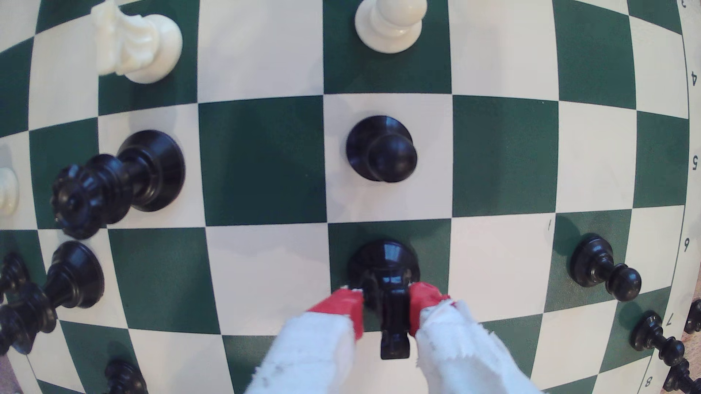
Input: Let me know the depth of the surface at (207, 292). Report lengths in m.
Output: It's roughly 0.13 m from the lens.
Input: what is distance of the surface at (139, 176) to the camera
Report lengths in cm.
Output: Estimated at 10 cm.
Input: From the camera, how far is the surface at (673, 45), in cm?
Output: Estimated at 13 cm.
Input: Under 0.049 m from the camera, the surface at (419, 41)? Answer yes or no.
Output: no
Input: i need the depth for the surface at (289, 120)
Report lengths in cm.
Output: Depth: 12 cm.
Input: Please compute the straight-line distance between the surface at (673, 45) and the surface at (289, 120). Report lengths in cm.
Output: Around 15 cm.
